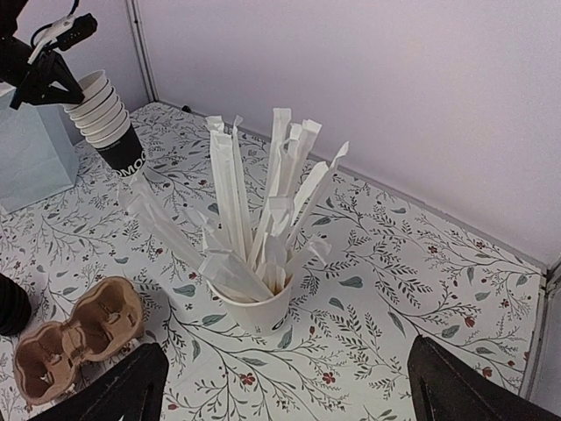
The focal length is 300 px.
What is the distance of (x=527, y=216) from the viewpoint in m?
0.374

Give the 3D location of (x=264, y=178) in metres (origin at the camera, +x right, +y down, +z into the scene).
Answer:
(-0.033, -0.055, 0.551)

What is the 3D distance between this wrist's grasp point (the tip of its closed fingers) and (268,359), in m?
0.251

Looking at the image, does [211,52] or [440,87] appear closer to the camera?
[440,87]

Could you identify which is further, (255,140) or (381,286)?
(255,140)

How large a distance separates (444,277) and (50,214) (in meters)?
0.745

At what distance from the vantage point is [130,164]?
473 millimetres

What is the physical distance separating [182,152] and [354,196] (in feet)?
1.263

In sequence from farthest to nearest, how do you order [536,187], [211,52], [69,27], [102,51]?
[102,51] > [211,52] > [536,187] > [69,27]

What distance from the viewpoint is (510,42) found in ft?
0.872

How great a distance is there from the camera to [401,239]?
0.430 meters

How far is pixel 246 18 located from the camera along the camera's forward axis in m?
0.517

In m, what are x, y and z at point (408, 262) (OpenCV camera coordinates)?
(0.182, 0.078, 0.400)

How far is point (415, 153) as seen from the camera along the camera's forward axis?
465 mm

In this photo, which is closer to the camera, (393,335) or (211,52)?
(393,335)

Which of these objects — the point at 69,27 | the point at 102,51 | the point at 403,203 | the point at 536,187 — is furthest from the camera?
the point at 102,51

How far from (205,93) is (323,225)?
510 millimetres

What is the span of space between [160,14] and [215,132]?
0.692 metres

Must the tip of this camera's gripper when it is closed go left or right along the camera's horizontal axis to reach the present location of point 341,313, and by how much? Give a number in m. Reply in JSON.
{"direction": "right", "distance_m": 0.073}

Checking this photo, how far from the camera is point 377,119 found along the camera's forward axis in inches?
18.80

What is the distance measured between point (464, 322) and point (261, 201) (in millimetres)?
367

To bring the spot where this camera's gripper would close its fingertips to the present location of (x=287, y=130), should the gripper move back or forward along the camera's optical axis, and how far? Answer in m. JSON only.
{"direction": "forward", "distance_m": 0.144}

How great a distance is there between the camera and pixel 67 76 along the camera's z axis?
0.302m

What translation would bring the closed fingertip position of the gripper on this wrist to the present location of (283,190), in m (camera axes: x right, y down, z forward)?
(0.000, -0.066, 0.146)

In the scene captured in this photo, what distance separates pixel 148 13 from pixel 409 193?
33.32 inches

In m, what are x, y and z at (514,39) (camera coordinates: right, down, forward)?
(0.300, -0.218, 0.259)

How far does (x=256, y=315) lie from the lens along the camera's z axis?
27.1cm
